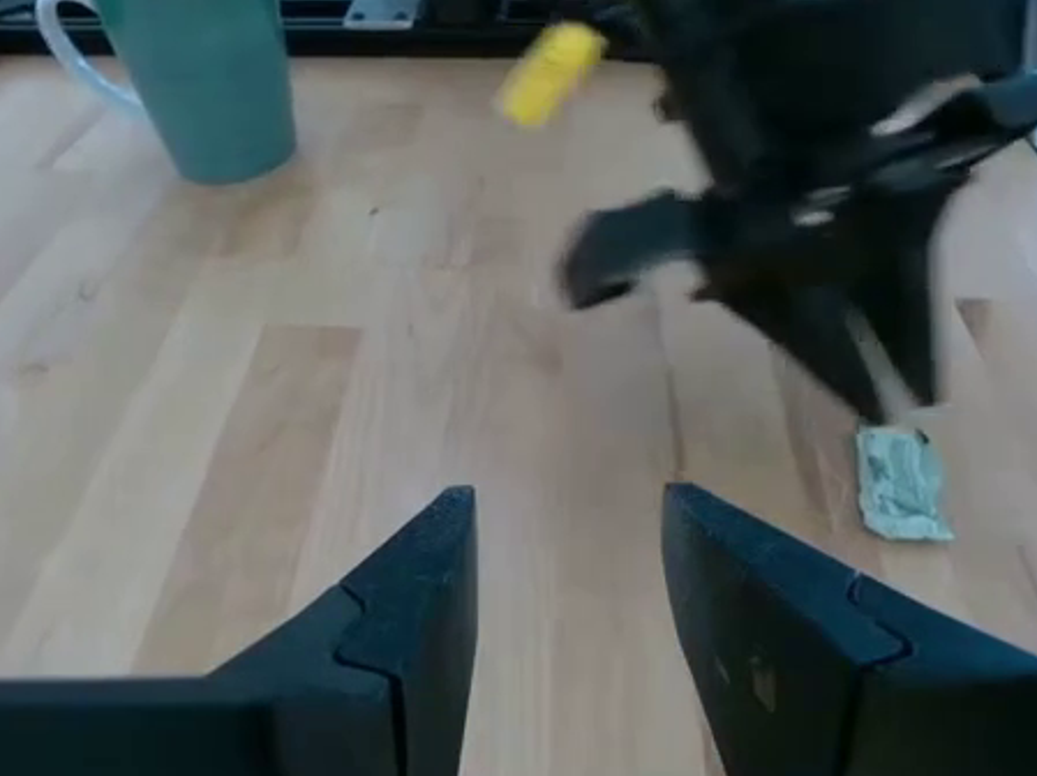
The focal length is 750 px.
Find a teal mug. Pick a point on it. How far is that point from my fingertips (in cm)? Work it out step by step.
Where the fingertips would meet: pixel (565, 508), depth ~ 11.0 cm
Teal mug: pixel (183, 3), depth ~ 36.1 cm
Forward = object depth - fingertip depth = 36.1 - 11.0 = 25.1 cm
Right of the fingertips ~ -16.2 cm
Down from the fingertips ~ -20.1 cm
Distance = sqrt(forward**2 + right**2 + down**2) = sqrt(25.1**2 + (-16.2)**2 + (-20.1)**2) = 36.0 cm
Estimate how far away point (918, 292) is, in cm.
25.1
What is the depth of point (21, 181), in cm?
45.0
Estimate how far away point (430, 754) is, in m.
0.071
